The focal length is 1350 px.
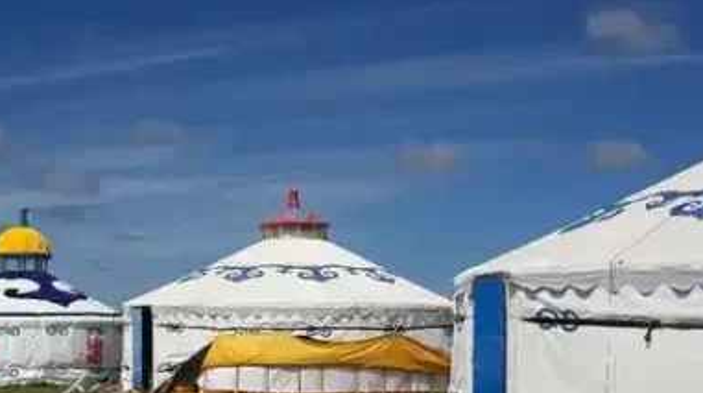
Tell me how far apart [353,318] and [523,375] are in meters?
12.0

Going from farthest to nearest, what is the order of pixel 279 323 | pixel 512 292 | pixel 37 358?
pixel 37 358, pixel 279 323, pixel 512 292

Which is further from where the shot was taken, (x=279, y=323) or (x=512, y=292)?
(x=279, y=323)

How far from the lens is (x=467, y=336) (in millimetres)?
11456

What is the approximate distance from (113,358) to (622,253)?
825 inches

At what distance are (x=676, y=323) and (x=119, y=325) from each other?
21.5 m

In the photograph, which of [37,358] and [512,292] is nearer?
[512,292]

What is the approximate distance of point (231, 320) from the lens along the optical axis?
2241 cm

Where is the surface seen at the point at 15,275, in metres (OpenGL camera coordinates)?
(-7.47, -1.77, -29.73)

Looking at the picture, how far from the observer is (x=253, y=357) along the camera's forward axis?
21.0m

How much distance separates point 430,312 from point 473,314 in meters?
11.6

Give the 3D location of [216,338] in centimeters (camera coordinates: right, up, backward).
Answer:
(-221, -233, -2200)

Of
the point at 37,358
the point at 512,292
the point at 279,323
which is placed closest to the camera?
the point at 512,292

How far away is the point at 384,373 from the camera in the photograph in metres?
21.3

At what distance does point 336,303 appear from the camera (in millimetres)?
22172

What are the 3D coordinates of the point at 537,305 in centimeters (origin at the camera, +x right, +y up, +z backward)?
(139, -82, -1021)

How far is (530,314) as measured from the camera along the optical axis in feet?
33.6

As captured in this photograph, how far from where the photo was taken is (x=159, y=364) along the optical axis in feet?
74.6

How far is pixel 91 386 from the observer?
25.4 metres

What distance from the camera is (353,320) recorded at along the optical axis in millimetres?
22243

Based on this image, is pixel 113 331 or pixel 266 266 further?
pixel 113 331

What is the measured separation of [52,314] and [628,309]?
20216 millimetres

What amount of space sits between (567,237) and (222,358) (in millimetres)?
11198
